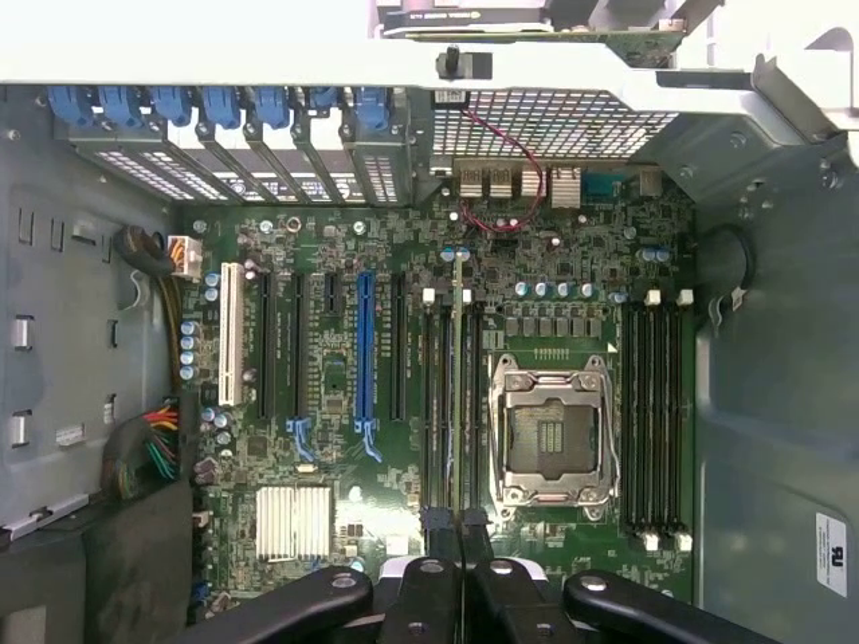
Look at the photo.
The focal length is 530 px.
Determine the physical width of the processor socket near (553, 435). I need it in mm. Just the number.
75
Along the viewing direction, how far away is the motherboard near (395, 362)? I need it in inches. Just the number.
13
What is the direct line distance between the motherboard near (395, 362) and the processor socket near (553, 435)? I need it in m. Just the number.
0.11
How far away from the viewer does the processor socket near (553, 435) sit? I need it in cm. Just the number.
33
